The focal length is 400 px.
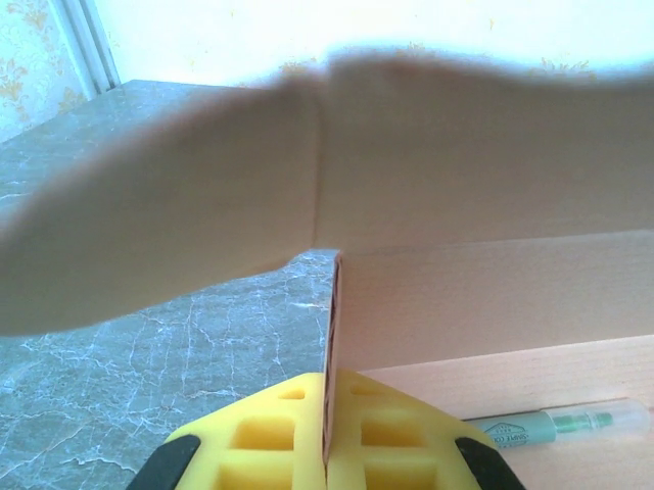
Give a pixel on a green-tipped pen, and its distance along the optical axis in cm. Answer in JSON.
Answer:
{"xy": [556, 423], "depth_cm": 10.8}

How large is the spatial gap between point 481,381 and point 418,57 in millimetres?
400

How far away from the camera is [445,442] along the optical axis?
62 mm

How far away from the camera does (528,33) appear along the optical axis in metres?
0.381

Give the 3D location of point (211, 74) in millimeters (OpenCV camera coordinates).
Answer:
(-144, -223, 518)

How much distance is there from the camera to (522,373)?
11.0cm

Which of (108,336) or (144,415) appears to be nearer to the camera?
(144,415)

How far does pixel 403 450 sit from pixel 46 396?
189 millimetres

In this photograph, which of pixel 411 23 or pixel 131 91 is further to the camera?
pixel 131 91

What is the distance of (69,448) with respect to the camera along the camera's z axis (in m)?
0.165

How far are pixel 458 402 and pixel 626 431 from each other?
47 mm

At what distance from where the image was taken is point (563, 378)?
11.1 centimetres

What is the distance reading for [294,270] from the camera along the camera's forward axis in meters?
0.242

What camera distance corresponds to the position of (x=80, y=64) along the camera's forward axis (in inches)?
21.14

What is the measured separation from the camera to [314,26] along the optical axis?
44.1cm

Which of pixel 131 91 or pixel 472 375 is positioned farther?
pixel 131 91

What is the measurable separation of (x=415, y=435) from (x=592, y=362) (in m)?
0.074

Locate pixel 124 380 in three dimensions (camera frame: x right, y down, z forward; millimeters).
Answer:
(-93, 63, 188)
